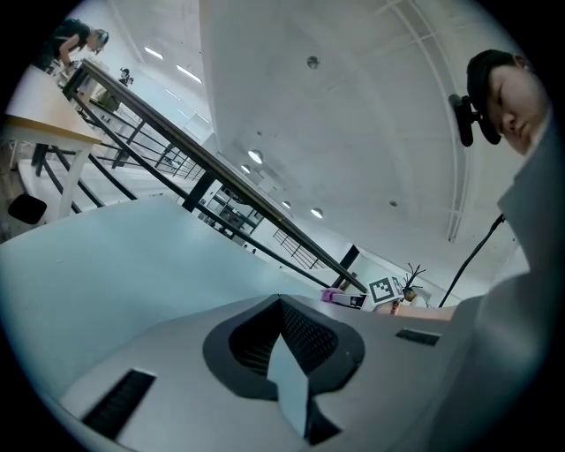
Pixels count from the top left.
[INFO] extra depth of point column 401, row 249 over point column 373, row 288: 3.13 meters
